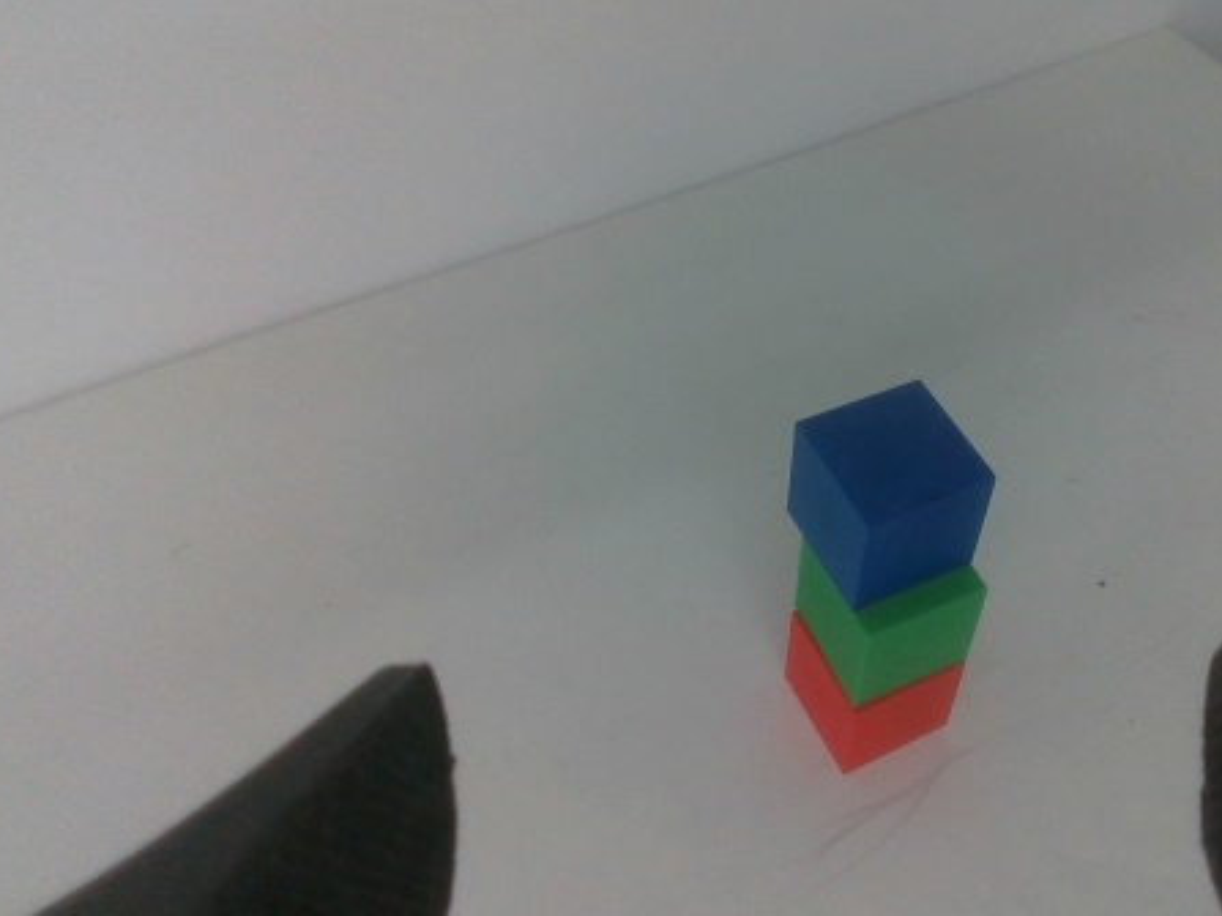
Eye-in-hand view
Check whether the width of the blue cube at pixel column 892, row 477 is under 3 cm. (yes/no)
no

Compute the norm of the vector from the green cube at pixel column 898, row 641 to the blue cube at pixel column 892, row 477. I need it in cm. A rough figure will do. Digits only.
7

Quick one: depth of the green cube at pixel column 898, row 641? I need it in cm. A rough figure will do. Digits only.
44

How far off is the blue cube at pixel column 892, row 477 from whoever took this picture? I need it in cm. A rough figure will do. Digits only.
40

